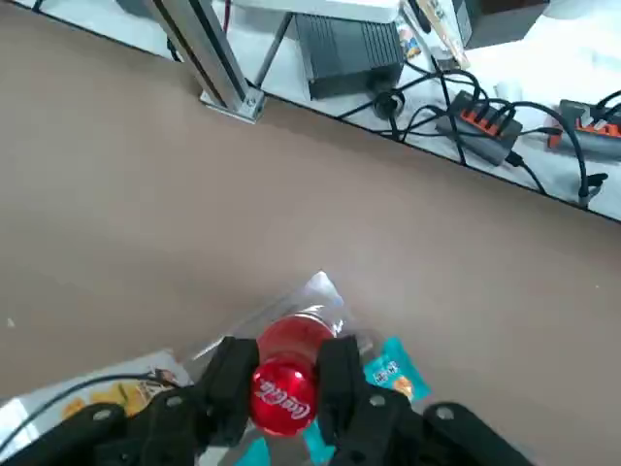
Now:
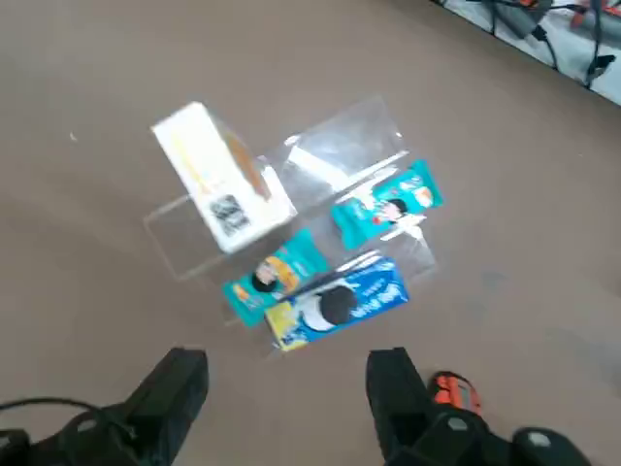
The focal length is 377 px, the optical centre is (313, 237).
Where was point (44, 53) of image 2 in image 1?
out of view
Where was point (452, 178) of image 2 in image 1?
[446, 329]
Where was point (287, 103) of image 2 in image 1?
[244, 262]
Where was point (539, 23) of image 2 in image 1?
[511, 149]
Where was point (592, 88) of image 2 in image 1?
[590, 209]
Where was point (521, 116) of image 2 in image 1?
[514, 249]
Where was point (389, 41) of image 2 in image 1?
[350, 184]
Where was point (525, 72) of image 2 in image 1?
[508, 199]
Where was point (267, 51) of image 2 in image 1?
[219, 210]
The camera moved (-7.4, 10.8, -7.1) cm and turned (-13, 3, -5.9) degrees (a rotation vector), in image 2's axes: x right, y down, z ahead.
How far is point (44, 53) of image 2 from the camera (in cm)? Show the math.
Match in image 1: out of view, so can't triangulate
Depth ~ 54.4 cm
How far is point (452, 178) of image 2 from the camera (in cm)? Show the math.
Match in image 1: (446, 329)
Lens distortion: small
Corrected for the turn = (446, 329) rotated by (13, -3, 5.9) degrees = (415, 253)
Shift in y = 253 - 178 = 75 px
Pixels from centre = 253 - 237 = 16 px
Depth = (focal length * move down - pixels from centre * move ahead) / shift = (377 * 10.8 - 16 * (-7.1)) / 75 = (4071.6 - (-113.6)) / 75 = 4185.2 / 75 = 55.8 cm
